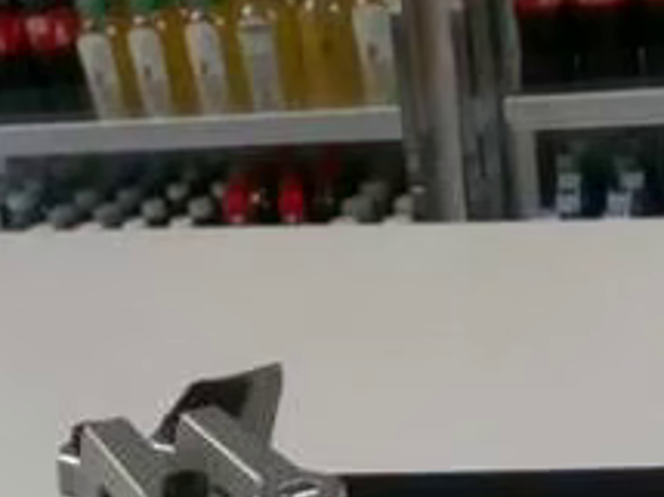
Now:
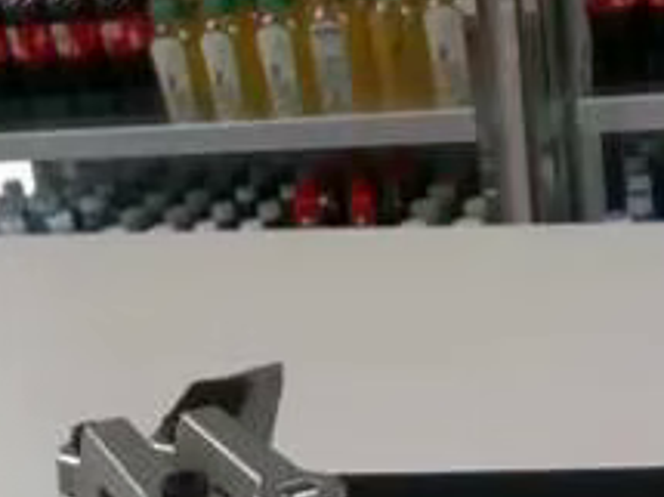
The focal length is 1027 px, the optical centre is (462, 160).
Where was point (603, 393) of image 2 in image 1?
[491, 391]
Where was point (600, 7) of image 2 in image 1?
[527, 6]
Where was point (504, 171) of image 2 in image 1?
[437, 168]
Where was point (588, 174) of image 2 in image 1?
[521, 172]
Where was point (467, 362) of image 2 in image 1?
[361, 361]
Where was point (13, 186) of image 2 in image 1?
out of view
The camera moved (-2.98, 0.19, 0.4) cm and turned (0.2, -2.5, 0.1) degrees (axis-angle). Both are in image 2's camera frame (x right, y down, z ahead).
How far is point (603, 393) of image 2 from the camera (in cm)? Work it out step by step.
Same point in image 1: (491, 391)
Lens distortion: small
With the camera's turn undone = (491, 391) rotated by (-0.2, 2.5, -0.1) degrees = (536, 395)
Shift in x = 536 - 603 = -67 px
Pixels from centre = 536 - 462 = 74 px
Depth = (focal length * move right - pixels from centre * move ahead) / shift = (1027 * (-2.98) - 74 * 0.4) / (-67) = (-3060.46 - 29.6) / (-67) = -3090.06 / (-67) = 46.1 cm
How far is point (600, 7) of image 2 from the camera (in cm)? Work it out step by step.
Same point in image 1: (527, 6)
Lens distortion: small
With the camera's turn undone = (527, 6) rotated by (-0.2, 2.5, -0.1) degrees = (572, 9)
Shift in x = 572 - 600 = -28 px
Pixels from centre = 572 - 462 = 110 px
Depth = (focal length * move right - pixels from centre * move ahead) / shift = (1027 * (-2.98) - 110 * 0.4) / (-28) = (-3060.46 - 44) / (-28) = -3104.46 / (-28) = 110.9 cm
